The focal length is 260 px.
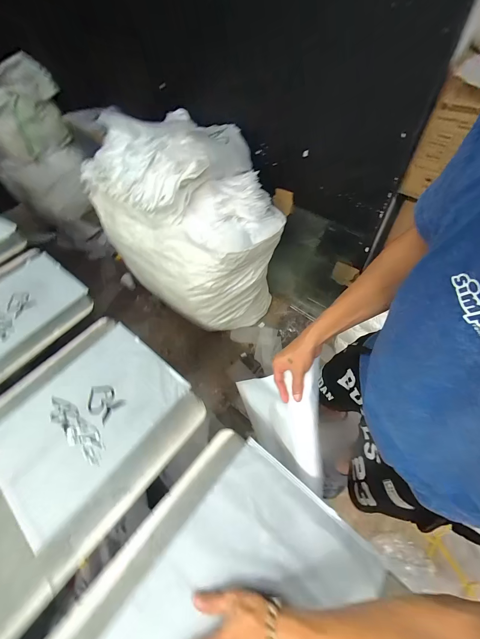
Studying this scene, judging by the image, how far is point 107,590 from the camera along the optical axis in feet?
1.359

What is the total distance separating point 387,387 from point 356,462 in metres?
0.431

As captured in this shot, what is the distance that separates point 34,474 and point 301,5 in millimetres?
1058

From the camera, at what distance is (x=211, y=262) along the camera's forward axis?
3.730ft

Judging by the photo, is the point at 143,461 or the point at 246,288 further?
the point at 246,288

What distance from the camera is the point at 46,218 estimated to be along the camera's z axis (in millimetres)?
2075

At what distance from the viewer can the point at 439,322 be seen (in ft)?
0.865

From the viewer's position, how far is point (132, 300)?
5.513ft

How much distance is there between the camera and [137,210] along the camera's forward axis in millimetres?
1196

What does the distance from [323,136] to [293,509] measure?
3.819 feet

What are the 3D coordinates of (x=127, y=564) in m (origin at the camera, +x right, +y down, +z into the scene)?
(-0.183, 0.397, 0.428)

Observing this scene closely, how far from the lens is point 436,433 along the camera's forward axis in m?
0.314

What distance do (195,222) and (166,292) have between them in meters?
0.342

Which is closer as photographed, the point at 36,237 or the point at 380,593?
the point at 380,593

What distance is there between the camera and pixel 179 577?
42.2 centimetres

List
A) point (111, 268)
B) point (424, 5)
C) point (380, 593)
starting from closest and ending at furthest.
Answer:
point (380, 593) < point (424, 5) < point (111, 268)

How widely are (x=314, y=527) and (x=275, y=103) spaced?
1.529m

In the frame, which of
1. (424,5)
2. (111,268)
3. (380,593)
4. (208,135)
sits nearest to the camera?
(380,593)

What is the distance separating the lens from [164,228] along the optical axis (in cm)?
115.5

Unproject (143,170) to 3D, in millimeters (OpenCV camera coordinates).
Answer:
(-370, -572, 1013)

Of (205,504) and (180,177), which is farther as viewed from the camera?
(180,177)

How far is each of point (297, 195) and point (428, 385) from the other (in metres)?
1.152

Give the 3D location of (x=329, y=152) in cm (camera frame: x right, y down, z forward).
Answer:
(34.8, -64.9, 102.8)
